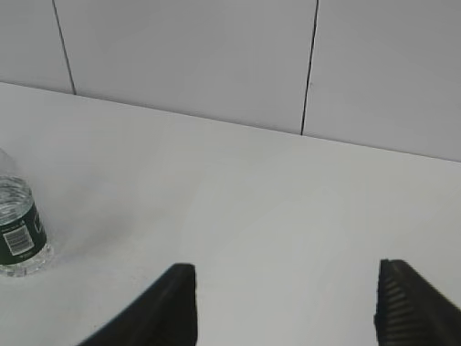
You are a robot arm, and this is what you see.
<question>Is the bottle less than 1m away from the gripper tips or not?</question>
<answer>Yes.</answer>
